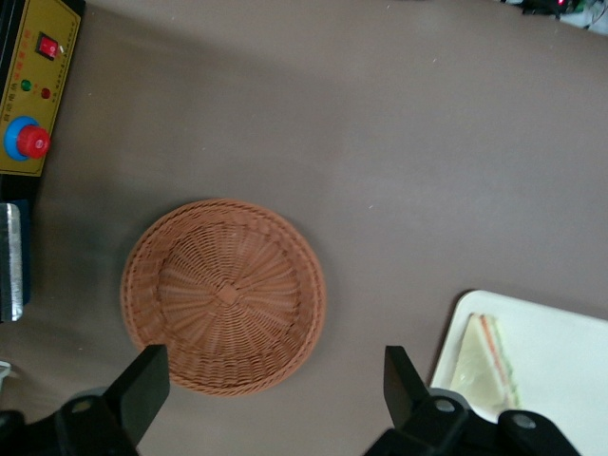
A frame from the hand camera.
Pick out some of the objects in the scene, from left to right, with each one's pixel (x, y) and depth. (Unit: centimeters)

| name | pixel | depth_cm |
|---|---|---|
| yellow control box | [43, 49] | 46.3 |
| brown wicker basket | [235, 294] | 56.7 |
| white tray | [559, 359] | 60.4 |

